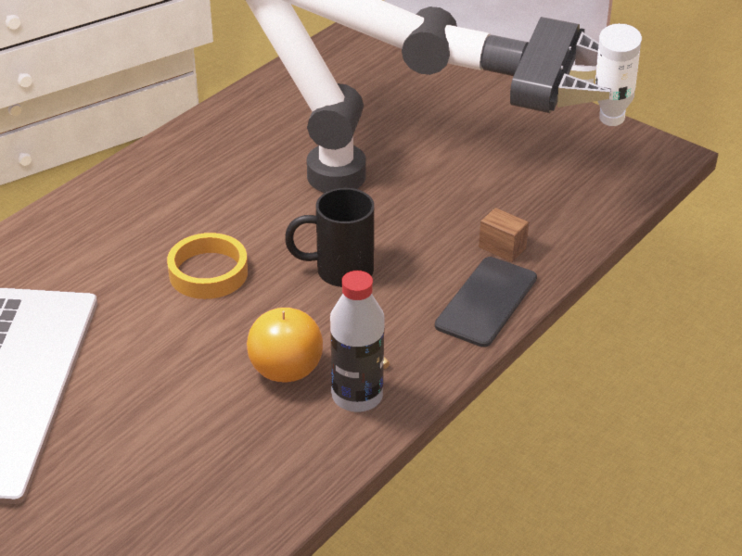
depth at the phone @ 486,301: 1.49 m
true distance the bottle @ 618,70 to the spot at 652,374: 1.06 m
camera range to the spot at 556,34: 1.53 m
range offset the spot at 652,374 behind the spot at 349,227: 0.95 m
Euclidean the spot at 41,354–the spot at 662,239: 1.63 m
